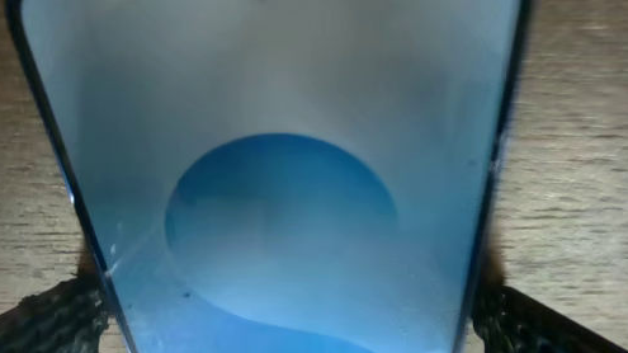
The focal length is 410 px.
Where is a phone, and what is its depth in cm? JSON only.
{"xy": [274, 80], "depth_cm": 6.6}
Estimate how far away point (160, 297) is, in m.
0.09
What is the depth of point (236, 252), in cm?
8.1
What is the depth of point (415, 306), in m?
0.09
